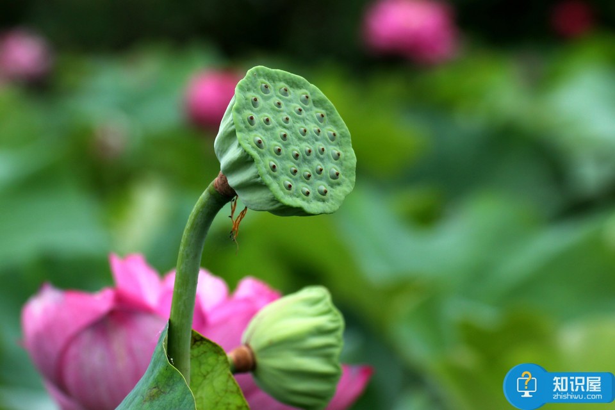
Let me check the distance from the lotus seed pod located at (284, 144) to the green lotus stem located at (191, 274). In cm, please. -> 9 cm
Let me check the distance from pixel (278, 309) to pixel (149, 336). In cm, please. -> 10 cm
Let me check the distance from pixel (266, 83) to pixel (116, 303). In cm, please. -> 21 cm
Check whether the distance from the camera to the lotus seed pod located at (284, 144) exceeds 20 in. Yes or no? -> yes
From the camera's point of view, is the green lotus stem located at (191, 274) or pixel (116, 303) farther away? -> pixel (116, 303)
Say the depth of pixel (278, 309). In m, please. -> 0.75 m
